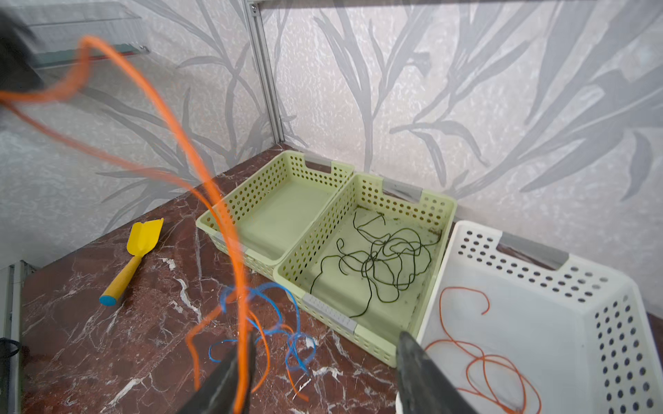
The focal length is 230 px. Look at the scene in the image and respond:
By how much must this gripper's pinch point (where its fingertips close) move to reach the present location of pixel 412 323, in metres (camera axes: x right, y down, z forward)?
(0.117, 0.092, 0.213)

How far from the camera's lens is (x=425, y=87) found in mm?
455

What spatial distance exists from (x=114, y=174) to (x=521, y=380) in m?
0.886

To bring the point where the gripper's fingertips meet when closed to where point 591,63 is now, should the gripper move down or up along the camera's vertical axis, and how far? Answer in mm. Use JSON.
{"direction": "up", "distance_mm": 227}

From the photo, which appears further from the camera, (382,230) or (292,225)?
(292,225)

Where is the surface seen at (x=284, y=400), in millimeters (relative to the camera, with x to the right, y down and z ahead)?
(-53, 237, 309)

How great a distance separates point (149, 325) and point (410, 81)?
25.26 inches

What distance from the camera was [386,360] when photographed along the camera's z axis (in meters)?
0.313

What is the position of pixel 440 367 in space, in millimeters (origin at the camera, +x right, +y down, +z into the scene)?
(159, 202, 316)

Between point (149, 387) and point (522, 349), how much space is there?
53.0 centimetres

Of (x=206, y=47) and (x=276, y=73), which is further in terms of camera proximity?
(x=276, y=73)

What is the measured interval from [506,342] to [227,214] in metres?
0.526

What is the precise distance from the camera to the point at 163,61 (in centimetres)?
57.3

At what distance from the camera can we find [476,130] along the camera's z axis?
0.430 meters

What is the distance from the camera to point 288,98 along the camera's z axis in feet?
2.455

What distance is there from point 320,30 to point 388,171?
35.8 centimetres

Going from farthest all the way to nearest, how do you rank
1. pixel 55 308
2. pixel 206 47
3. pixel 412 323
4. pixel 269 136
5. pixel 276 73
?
1. pixel 269 136
2. pixel 276 73
3. pixel 206 47
4. pixel 55 308
5. pixel 412 323

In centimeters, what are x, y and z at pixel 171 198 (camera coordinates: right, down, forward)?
(-46.4, -2.8, 70.7)

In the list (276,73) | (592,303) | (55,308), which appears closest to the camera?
(592,303)

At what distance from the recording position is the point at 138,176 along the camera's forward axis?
62.8cm

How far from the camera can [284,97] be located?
76.5 cm

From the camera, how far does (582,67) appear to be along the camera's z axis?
1.014 feet

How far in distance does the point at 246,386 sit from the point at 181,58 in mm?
743

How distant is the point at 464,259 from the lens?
41.7 cm

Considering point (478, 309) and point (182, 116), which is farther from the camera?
point (182, 116)

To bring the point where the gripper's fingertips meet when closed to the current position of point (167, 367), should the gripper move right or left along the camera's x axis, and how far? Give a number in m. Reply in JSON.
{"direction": "left", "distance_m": 0.236}

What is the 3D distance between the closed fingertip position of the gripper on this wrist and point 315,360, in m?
0.289
